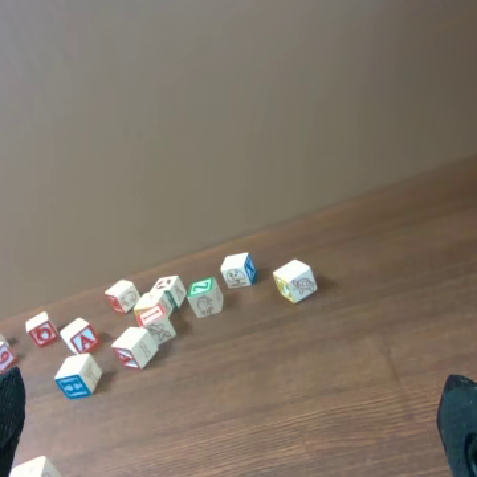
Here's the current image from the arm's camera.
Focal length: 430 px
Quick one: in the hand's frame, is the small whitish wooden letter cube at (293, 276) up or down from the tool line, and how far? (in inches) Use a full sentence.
The TCP, moving up or down in the end effector's frame to center on the small whitish wooden letter cube at (293, 276), needs to go 6 in down.
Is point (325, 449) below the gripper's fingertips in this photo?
Yes.
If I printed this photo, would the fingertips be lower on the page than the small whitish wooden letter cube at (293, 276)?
Yes.
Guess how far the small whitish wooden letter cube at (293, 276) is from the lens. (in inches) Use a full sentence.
The small whitish wooden letter cube at (293, 276) appears at a camera distance of 17 in.
